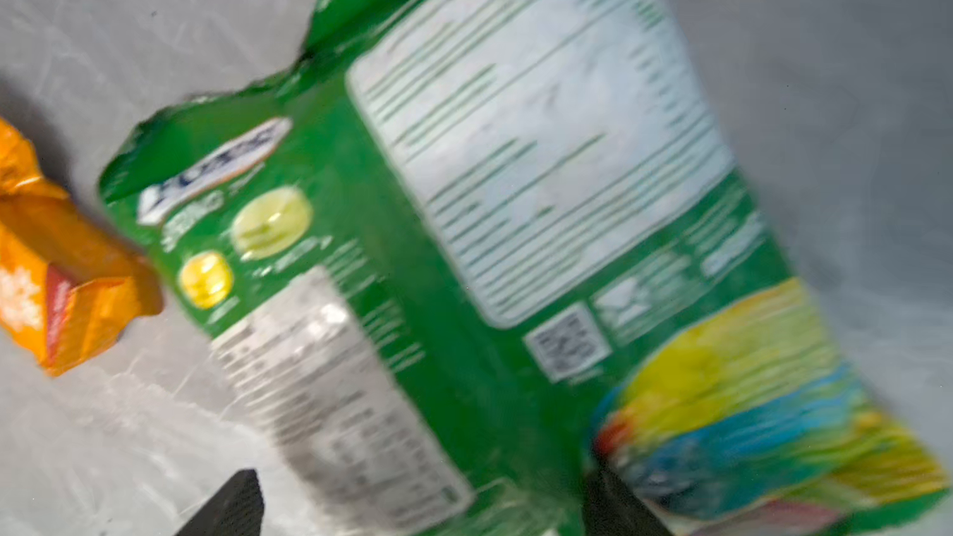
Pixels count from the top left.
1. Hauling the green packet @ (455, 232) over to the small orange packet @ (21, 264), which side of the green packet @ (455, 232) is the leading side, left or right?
left
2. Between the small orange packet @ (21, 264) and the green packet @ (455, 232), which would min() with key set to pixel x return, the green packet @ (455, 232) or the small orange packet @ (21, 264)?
the small orange packet
